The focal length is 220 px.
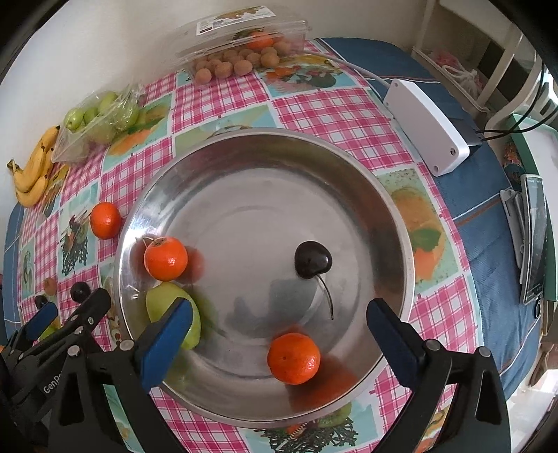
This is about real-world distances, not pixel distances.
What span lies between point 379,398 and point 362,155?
22.5cm

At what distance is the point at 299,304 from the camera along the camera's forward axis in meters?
0.158

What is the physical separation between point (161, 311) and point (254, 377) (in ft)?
0.291

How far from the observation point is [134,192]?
0.647 feet

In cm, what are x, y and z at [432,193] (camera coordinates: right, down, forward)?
(15.6, -4.6, 17.1)

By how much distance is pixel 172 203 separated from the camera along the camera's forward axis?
6.96 inches

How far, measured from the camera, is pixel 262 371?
5.72 inches

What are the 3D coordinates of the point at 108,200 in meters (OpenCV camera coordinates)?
(-0.208, -0.047, 0.199)

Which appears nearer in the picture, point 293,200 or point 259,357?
point 259,357

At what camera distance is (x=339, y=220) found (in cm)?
16.9

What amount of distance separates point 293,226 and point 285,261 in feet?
0.095

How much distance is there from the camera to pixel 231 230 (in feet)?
0.581

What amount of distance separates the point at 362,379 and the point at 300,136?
186 mm

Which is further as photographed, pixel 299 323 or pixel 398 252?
pixel 299 323

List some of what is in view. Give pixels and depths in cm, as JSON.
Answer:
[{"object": "stemmed cherry", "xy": [313, 259], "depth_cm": 14.7}, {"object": "white box", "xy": [425, 125], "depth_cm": 15.7}, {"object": "bowl", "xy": [265, 139], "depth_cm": 16.5}, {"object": "apple", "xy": [161, 302], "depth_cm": 13.3}]

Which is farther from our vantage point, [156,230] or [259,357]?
[156,230]

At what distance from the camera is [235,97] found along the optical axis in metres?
0.215

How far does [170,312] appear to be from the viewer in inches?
3.40
